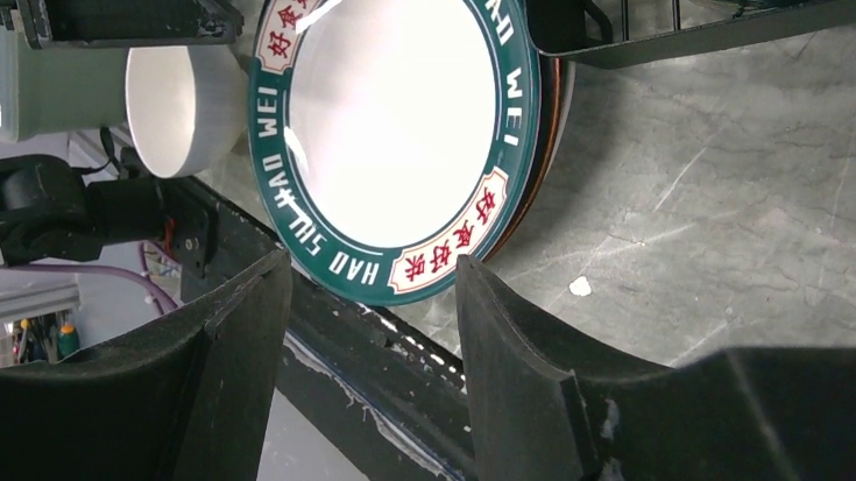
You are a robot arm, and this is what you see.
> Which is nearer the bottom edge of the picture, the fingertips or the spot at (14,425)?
the spot at (14,425)
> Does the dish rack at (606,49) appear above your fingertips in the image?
yes
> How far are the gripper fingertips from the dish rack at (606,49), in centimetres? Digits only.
10.1
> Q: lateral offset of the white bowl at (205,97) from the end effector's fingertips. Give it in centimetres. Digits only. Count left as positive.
11.8
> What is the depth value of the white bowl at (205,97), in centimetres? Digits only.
33.5
